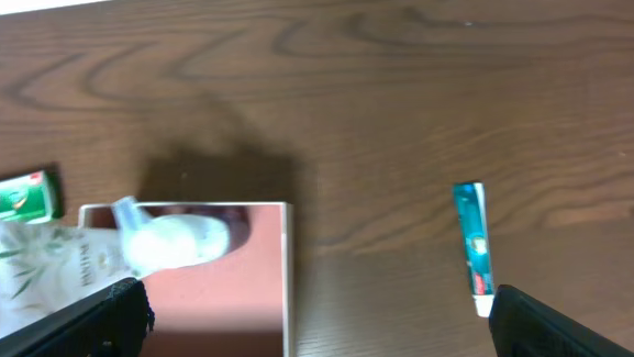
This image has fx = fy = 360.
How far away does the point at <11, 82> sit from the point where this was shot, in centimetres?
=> approx. 43.5 centimetres
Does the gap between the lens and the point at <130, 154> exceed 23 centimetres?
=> yes
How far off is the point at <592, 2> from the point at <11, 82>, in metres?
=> approx. 0.722 metres
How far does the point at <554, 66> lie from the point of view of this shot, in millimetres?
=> approx. 429 millimetres
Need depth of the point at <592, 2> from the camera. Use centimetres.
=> approx. 43.6 centimetres
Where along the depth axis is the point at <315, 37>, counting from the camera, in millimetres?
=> approx. 437 millimetres
